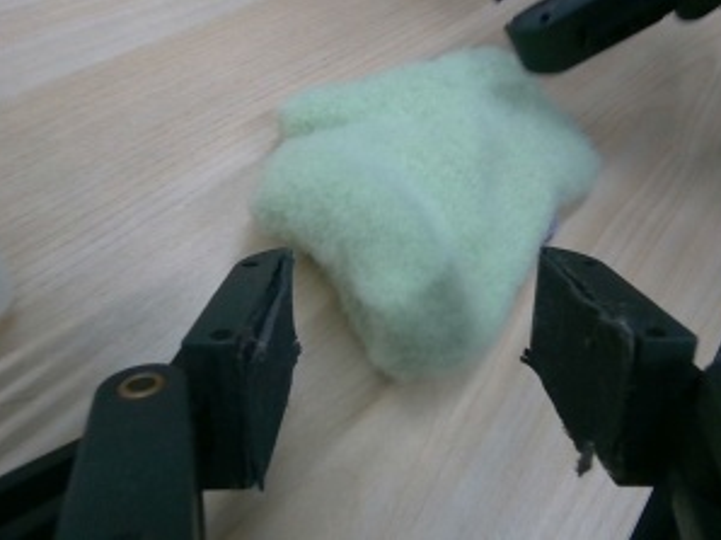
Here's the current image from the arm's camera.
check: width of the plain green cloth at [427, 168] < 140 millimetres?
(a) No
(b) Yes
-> b
